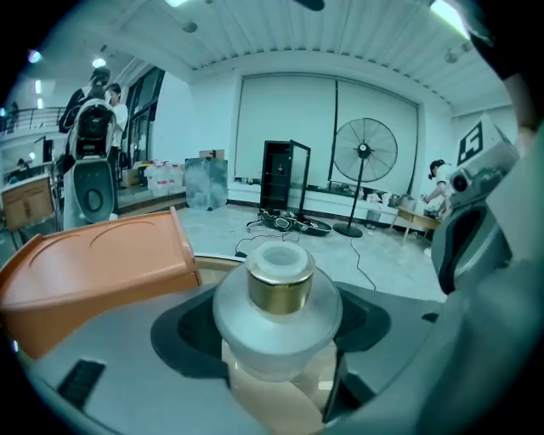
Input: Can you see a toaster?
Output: no
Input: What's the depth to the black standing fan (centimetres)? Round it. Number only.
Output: 128
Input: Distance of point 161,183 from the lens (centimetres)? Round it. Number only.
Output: 181
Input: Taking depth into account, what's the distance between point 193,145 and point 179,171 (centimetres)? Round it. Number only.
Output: 62
